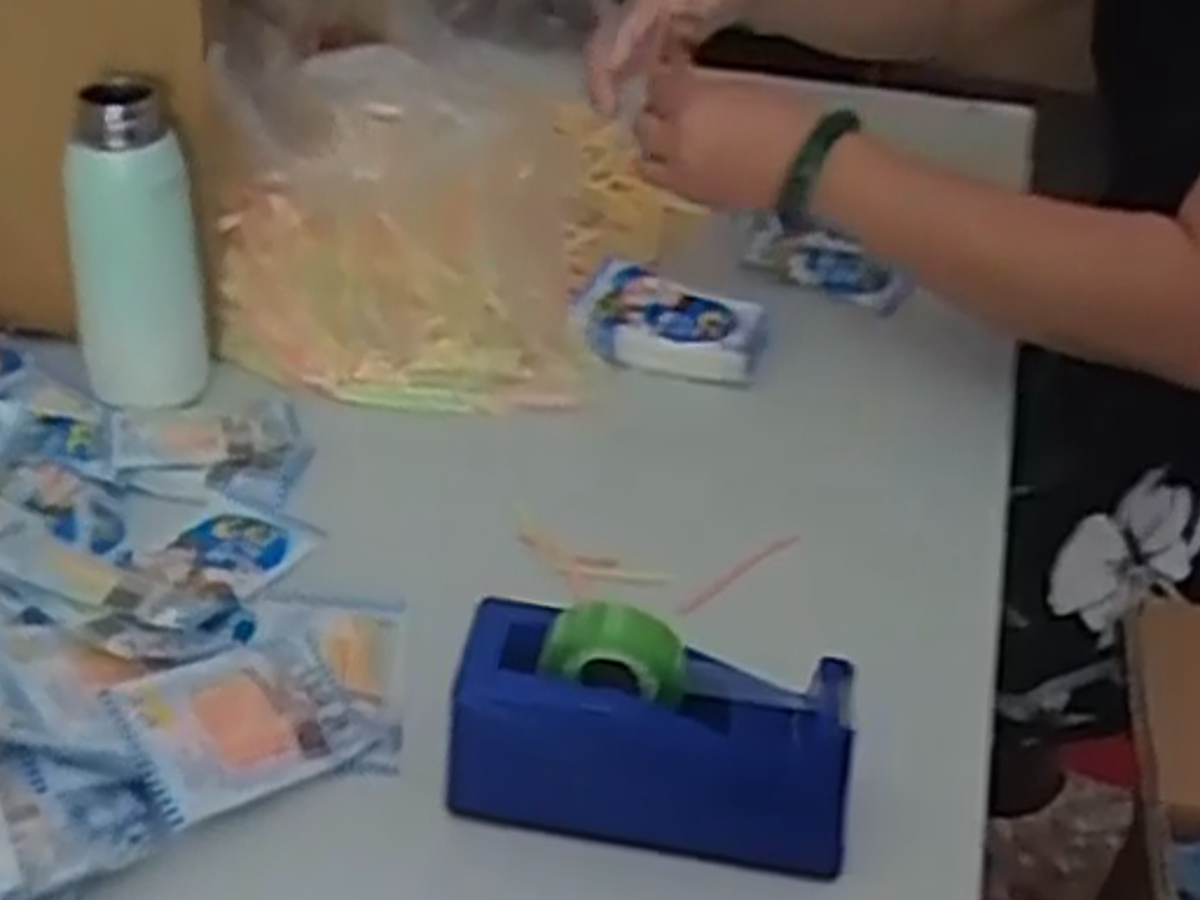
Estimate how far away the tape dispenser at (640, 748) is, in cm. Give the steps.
Endpoints: (451, 702), (850, 774)
True size ≈ 15.1 cm
Size in the image = √((850 − 451)² + (774 − 702)²) = 405 px
Focal length ≈ 1540 px
Distance from the camera = focal length × true size ÷ size in the image = 1540 × 15.1 ÷ 405 = 57.4 cm
